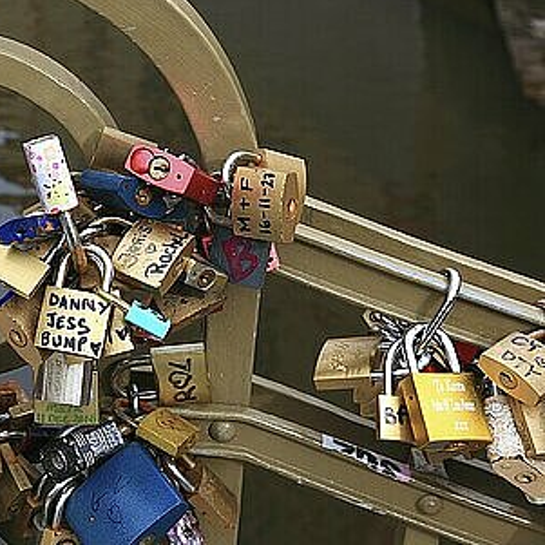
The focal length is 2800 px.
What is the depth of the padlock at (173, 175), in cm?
139.8
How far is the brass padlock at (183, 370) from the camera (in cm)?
146.7
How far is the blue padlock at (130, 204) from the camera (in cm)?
141.5
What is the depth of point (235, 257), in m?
1.422
